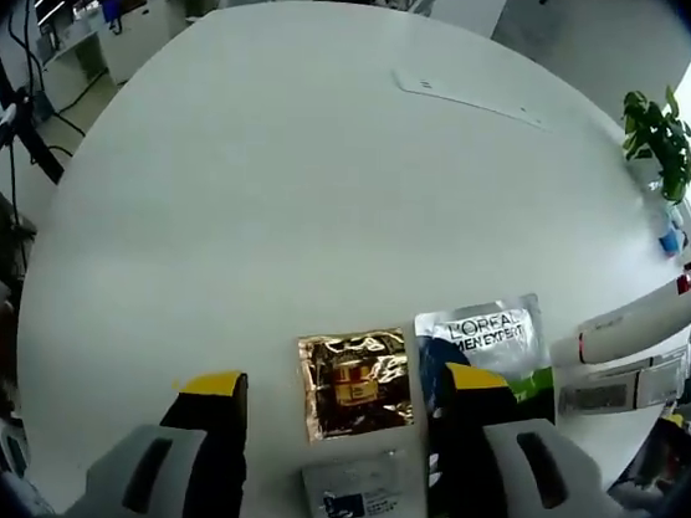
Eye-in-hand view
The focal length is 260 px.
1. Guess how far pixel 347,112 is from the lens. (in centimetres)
24 centimetres
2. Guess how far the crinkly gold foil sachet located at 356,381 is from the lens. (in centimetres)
14 centimetres
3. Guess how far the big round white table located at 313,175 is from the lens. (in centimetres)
20 centimetres
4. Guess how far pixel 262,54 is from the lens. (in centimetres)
29 centimetres
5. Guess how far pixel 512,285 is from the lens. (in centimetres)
18 centimetres
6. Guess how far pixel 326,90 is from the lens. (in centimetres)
25 centimetres
